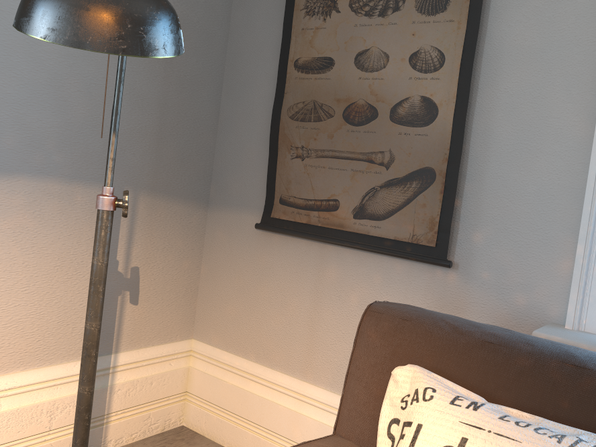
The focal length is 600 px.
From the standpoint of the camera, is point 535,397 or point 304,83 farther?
point 304,83

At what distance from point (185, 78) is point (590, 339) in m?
1.64

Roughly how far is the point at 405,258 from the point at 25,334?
1248 mm

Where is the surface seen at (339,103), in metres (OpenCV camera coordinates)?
(0.14, -0.42, 2.07)

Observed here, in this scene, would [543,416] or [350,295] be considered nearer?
[543,416]

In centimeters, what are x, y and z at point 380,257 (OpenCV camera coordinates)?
(28, 11, 201)

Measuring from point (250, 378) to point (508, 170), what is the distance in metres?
1.23

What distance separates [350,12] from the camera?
80.4 inches

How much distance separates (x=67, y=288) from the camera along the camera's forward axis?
202cm

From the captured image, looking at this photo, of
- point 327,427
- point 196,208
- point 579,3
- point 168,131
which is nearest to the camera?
point 579,3

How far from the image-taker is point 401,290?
1.97m

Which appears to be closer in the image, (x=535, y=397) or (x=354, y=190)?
(x=535, y=397)

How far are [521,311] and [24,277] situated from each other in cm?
153

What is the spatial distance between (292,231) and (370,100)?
548mm

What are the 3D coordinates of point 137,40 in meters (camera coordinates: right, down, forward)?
(-0.13, -0.15, 0.49)

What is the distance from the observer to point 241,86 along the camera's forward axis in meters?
2.40

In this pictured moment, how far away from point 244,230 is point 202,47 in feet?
2.44

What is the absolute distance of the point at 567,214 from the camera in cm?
167

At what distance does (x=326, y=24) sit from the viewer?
2101 mm

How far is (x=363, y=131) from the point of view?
2.01m

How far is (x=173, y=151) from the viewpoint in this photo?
7.55ft

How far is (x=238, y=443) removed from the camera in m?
2.32

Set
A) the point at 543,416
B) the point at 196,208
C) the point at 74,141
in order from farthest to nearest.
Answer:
the point at 196,208 → the point at 74,141 → the point at 543,416
